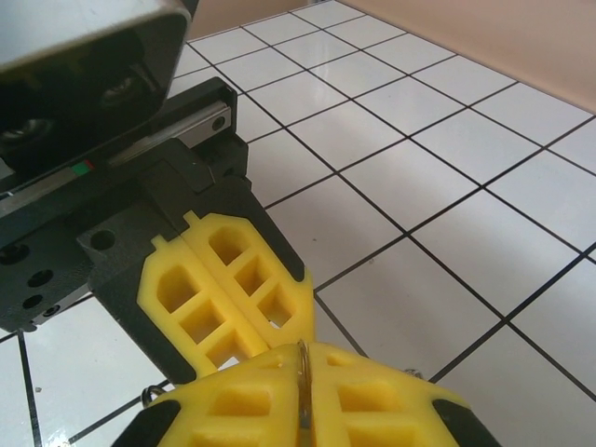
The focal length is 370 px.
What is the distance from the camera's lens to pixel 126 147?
0.115 m

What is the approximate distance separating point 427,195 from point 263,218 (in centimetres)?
27.0

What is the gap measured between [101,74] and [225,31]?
63.9cm

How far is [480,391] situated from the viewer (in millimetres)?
233

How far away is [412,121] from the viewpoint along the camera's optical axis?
0.427m

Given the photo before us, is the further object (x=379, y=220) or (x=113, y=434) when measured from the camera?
(x=379, y=220)

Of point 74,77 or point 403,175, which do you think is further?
point 403,175

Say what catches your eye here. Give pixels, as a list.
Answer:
- wire (304, 351)

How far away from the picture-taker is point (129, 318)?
0.094 meters

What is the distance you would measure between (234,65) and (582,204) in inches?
18.27

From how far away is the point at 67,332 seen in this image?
0.272 meters

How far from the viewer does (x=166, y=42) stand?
0.073 m

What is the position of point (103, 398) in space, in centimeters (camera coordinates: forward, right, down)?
(24.1, -12.8, 11.3)

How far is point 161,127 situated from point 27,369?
0.237m

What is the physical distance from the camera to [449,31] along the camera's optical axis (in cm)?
56.1

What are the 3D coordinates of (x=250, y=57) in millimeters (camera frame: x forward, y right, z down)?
(553, -72, -257)

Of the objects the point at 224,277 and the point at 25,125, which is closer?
the point at 25,125

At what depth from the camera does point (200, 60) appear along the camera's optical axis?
1.825ft
